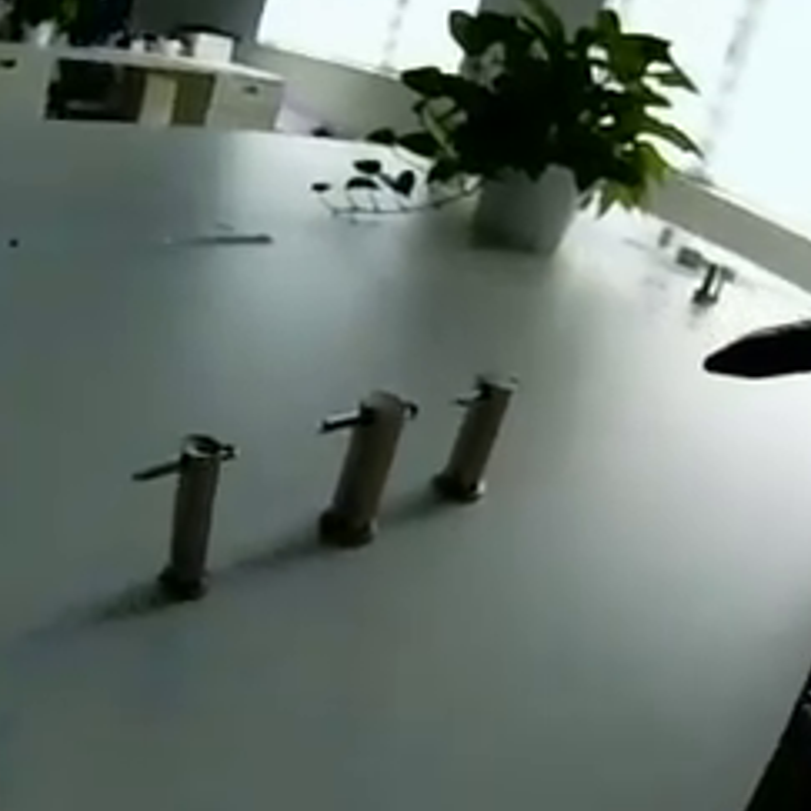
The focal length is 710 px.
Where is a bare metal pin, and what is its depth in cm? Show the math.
Pixel: (492, 388)
Edges: (453, 499), (493, 375)
Apparent span = √((493 − 453)² + (499 − 375)²) = 130 px
True span ≈ 6.7 cm
Depth = focal length × true span ÷ apparent span = 710 × 6.7 ÷ 130 = 36.6 cm
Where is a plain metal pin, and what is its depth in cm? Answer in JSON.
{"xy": [195, 468], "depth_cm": 22.3}
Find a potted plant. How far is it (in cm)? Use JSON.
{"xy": [552, 118], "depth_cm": 83.6}
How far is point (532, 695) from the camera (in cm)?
25.0
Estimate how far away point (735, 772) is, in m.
0.229
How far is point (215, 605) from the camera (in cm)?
24.9
